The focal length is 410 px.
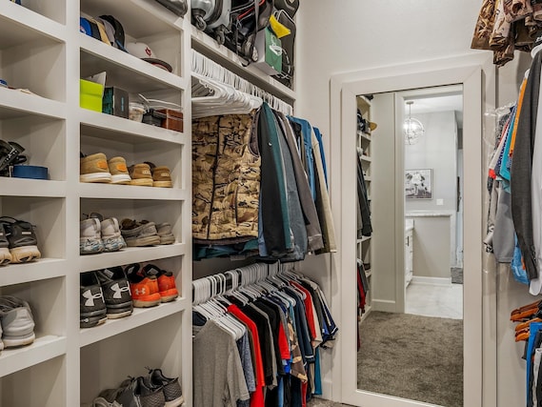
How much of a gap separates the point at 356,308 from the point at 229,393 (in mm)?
1152

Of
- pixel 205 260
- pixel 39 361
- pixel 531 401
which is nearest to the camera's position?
pixel 39 361

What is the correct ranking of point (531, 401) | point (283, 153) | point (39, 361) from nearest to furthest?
point (39, 361), point (531, 401), point (283, 153)

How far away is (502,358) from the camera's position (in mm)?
2243

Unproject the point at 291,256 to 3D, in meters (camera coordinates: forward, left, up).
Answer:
(1.86, -0.10, -0.24)

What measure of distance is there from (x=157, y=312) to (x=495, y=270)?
181 centimetres

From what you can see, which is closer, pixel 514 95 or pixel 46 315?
pixel 46 315

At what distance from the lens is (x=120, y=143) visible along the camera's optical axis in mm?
1785

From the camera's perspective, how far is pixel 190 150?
69.1 inches

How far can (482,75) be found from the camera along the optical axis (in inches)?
89.5

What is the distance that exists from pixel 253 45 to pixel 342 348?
1.90 metres

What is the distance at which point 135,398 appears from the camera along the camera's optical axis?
4.92ft

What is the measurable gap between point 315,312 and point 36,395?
151 cm

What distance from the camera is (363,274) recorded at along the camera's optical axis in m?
2.61

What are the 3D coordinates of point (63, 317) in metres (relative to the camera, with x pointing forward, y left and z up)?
(1.24, 0.63, -0.34)

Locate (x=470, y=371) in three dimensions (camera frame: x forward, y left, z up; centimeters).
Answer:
(230, -112, -94)

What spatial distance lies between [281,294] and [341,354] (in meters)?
0.73

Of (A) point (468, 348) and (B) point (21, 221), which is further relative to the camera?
(A) point (468, 348)

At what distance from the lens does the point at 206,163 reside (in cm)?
189

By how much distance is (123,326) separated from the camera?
4.67 feet

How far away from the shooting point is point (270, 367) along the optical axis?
189 cm

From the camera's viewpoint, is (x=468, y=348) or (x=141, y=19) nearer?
(x=141, y=19)

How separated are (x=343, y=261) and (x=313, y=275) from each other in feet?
0.73
